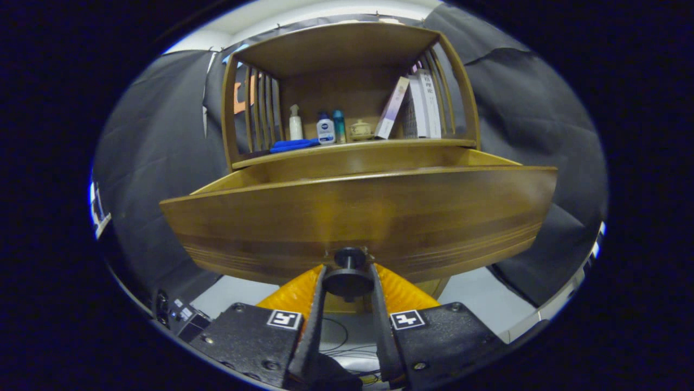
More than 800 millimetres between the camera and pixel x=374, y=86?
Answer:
no
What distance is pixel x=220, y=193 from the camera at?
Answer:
126 millimetres
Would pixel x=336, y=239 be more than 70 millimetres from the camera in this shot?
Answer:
yes
